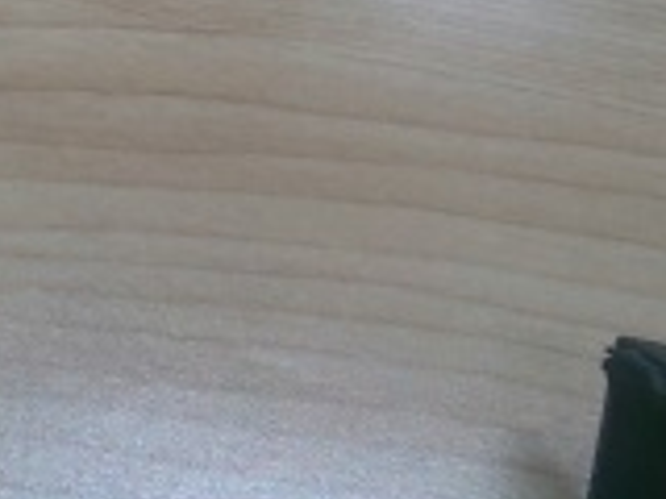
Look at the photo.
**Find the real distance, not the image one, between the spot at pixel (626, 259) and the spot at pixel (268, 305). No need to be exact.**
5 centimetres

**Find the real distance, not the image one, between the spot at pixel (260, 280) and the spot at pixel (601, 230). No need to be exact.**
5 centimetres

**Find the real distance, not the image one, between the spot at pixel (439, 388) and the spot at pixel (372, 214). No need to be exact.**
3 centimetres

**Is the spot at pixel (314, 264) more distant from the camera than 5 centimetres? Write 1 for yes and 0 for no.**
1

